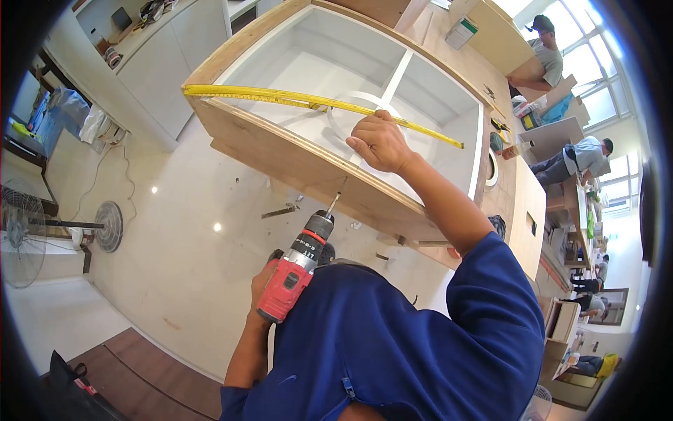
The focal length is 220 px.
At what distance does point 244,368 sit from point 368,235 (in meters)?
1.19

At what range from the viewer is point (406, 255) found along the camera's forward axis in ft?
4.47

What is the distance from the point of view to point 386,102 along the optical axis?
1.335 ft

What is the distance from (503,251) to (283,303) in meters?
0.33

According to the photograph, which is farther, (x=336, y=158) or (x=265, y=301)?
(x=336, y=158)

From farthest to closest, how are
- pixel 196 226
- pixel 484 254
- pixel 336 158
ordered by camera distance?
pixel 196 226 > pixel 336 158 > pixel 484 254

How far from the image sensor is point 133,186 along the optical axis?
43.52 inches

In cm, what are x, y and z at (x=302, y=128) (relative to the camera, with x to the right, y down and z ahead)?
(-7.4, -23.9, 58.5)

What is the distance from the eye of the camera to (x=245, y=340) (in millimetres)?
341

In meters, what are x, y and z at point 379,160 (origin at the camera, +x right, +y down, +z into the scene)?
(0.088, -0.090, 0.360)

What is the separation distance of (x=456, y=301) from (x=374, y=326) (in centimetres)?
12.6

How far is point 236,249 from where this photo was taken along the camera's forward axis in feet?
4.09

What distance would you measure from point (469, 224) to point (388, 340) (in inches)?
8.79

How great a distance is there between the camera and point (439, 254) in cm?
63.6

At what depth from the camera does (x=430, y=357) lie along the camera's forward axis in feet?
0.55

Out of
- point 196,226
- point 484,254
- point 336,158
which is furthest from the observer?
point 196,226

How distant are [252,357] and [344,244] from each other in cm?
111.9

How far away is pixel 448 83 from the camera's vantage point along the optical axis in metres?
0.51

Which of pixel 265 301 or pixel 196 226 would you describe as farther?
pixel 196 226

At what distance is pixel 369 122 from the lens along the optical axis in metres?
0.38

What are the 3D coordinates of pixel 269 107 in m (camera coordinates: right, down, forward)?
(-0.177, -0.317, 0.580)

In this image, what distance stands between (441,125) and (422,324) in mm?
740
